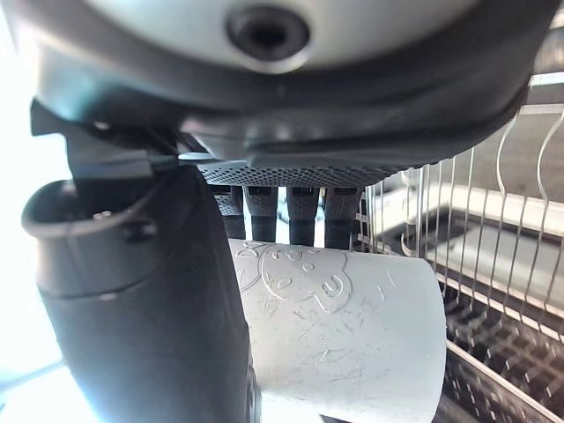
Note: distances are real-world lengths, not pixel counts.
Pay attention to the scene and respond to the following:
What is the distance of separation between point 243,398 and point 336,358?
0.099ft

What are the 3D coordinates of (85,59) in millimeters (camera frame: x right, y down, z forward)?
(-30, -25, 41)

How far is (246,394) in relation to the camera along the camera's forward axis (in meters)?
0.075

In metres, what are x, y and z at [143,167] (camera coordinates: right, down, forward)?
(-0.026, -0.010, 0.050)

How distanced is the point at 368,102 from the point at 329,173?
39 millimetres

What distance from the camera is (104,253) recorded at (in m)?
0.046

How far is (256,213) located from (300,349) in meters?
0.074

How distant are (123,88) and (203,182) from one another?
0.023 m

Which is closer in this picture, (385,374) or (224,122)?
(224,122)

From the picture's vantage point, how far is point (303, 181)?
9.4 centimetres

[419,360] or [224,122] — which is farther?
[419,360]

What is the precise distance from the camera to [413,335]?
0.088m

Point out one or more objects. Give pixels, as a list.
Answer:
- cup (344, 326)

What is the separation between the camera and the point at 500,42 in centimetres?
4.4

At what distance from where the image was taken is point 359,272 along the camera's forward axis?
0.099 meters

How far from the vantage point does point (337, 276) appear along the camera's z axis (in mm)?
98

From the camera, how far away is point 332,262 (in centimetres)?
10.2
